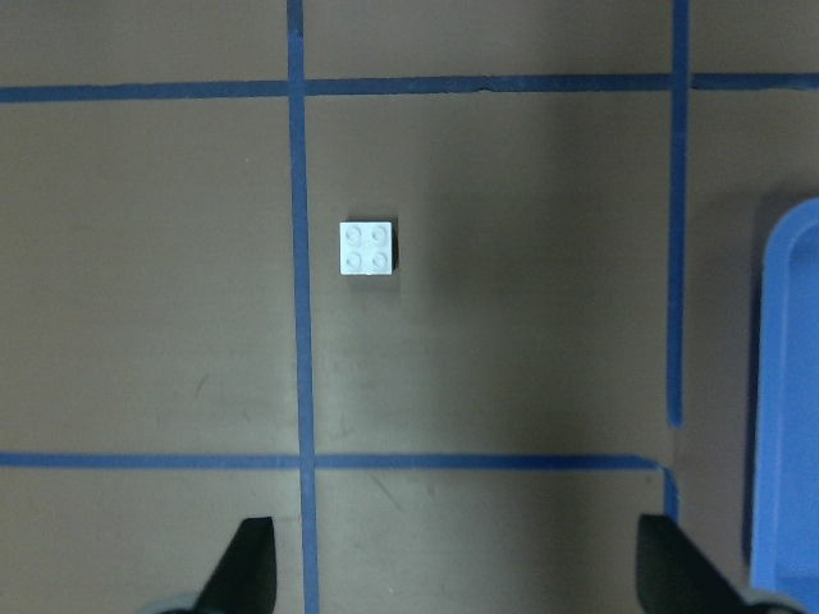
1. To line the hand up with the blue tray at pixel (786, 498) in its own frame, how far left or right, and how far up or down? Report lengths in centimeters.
23.0 cm right, then 9.1 cm down
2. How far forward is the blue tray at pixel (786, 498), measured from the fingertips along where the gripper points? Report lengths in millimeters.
219 mm
